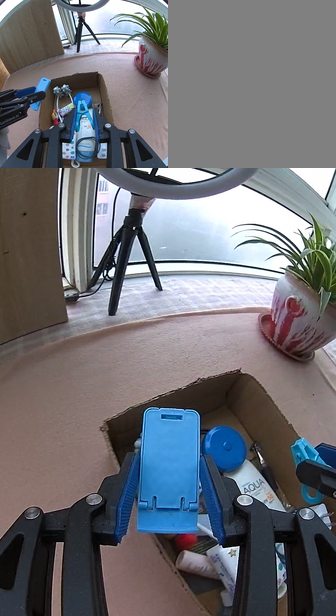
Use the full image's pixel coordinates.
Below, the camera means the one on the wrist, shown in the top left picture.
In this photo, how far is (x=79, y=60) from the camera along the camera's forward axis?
363 mm

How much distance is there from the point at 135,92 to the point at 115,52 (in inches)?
8.96

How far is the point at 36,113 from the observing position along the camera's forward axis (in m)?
0.24

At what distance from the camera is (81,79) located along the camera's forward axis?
0.24 metres

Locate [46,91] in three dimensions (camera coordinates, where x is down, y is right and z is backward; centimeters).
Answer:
(2.1, -11.1, -22.0)

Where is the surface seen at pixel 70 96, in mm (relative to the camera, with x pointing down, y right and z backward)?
(36, -40, -236)

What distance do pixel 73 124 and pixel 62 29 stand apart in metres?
0.57

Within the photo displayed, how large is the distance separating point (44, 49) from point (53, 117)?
1.250ft

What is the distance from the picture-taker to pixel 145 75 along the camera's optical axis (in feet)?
0.87

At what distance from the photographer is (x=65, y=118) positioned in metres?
0.09

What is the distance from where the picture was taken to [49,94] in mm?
233

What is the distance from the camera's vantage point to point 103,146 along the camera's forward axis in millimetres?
119

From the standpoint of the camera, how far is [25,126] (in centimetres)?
21.5

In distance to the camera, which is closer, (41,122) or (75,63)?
(41,122)

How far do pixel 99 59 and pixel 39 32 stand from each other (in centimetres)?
35.7

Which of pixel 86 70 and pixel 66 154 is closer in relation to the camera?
pixel 66 154
